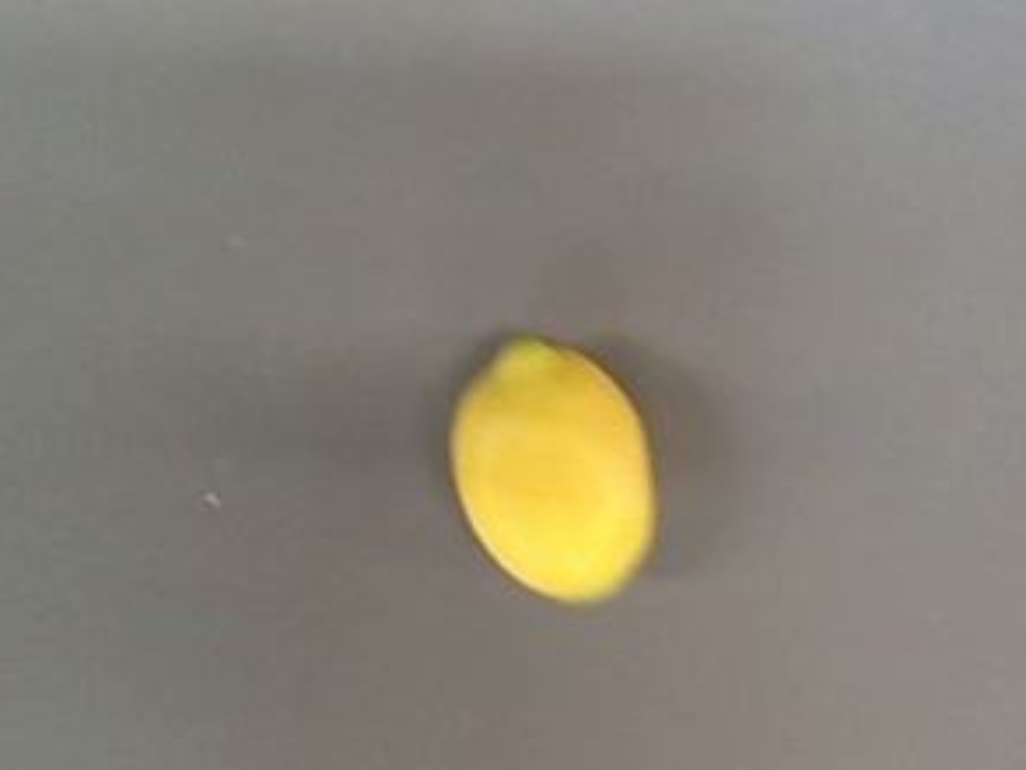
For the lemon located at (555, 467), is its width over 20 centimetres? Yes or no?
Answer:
no
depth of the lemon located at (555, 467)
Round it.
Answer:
44 centimetres
